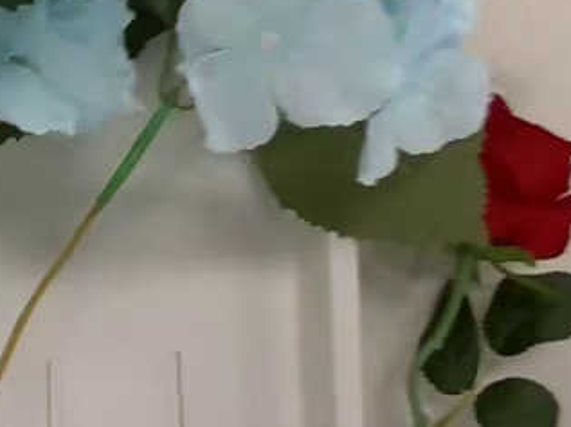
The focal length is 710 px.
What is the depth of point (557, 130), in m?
0.375
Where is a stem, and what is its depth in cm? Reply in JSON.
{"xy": [154, 125], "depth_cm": 28.9}
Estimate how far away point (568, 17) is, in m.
0.382
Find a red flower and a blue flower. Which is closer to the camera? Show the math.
Red flower: pixel (528, 193), depth ≈ 29.0 cm
Blue flower: pixel (67, 62), depth ≈ 19.4 cm
Depths: 19.4 < 29.0
Closer to the camera: blue flower
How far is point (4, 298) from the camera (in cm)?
26.9
